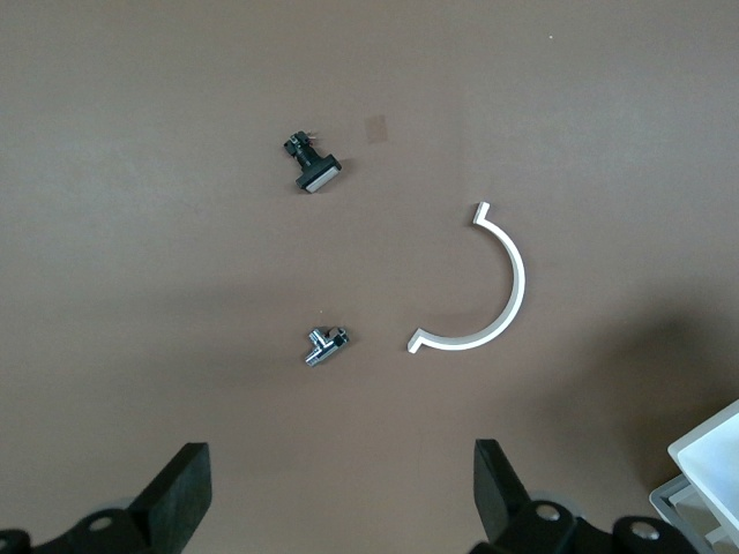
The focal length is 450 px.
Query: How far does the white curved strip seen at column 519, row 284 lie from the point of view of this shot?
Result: The white curved strip seen at column 519, row 284 sits about 521 mm away.
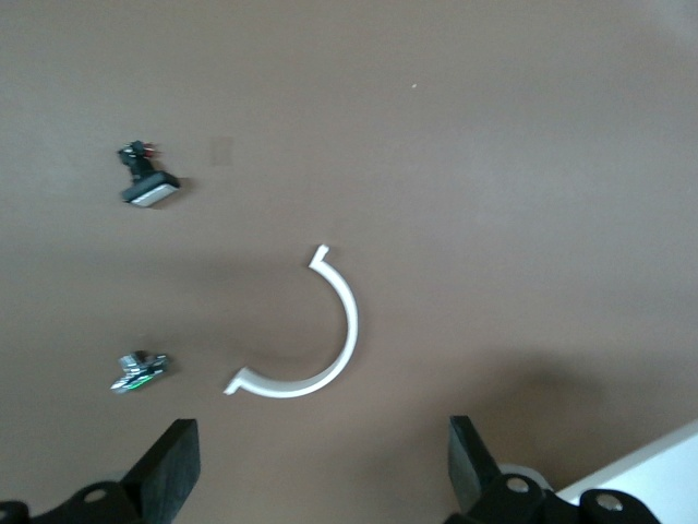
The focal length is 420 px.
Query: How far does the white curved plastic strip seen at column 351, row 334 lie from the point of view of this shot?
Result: The white curved plastic strip seen at column 351, row 334 sits about 462 mm away.
